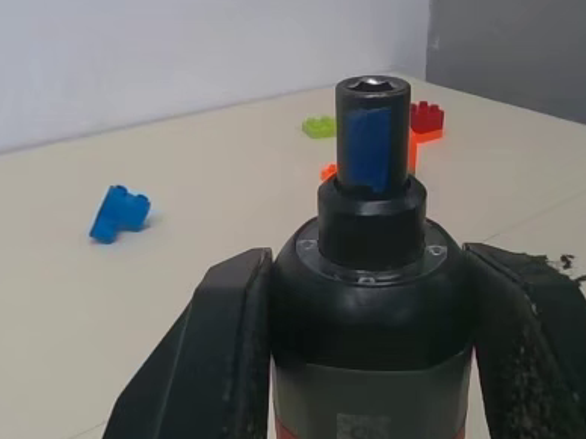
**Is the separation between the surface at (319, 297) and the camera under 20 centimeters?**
Yes

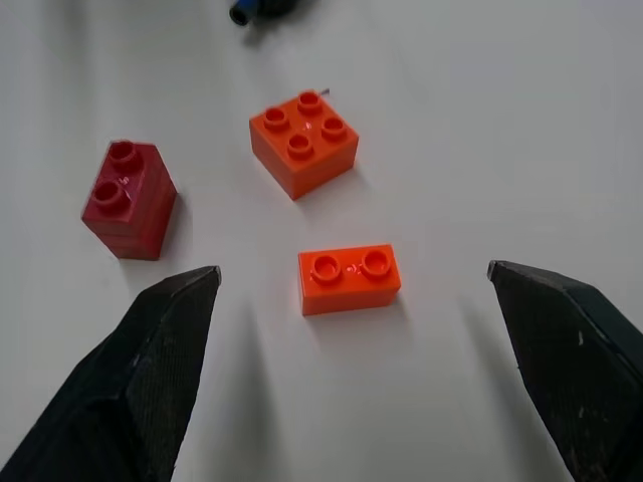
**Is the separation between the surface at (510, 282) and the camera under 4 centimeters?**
No

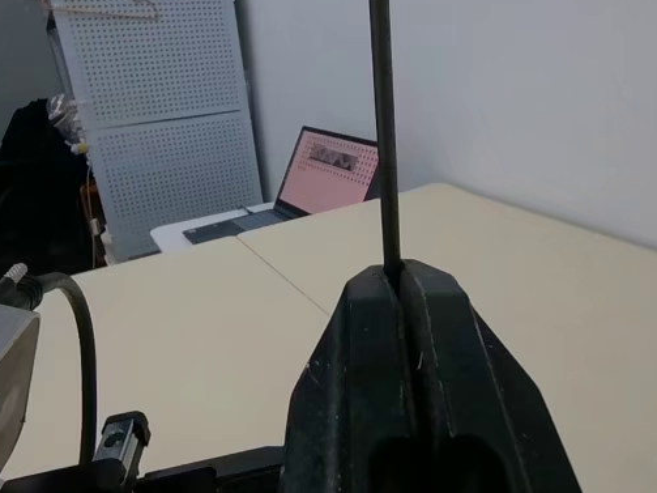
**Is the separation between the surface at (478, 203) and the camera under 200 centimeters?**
Yes

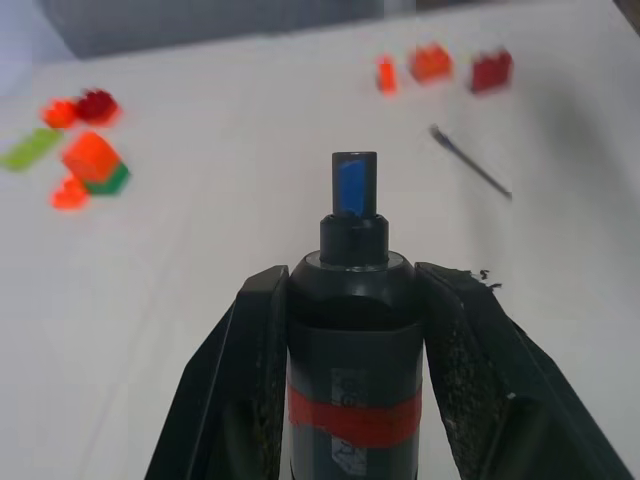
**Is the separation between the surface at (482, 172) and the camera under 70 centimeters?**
Yes

